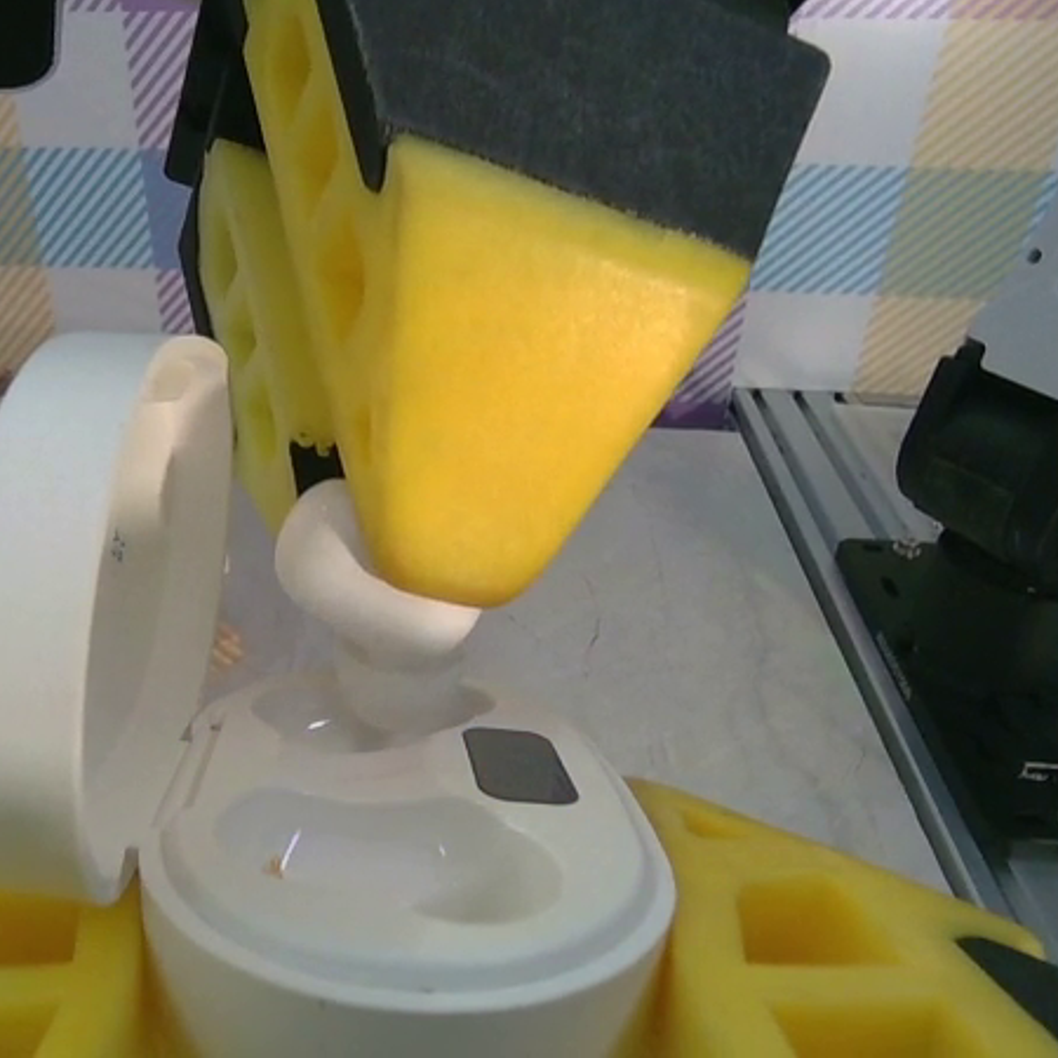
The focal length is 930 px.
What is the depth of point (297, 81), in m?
0.09
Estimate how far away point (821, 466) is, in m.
0.59
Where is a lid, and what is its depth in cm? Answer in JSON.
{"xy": [85, 581], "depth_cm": 5.3}
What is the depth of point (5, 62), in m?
0.12
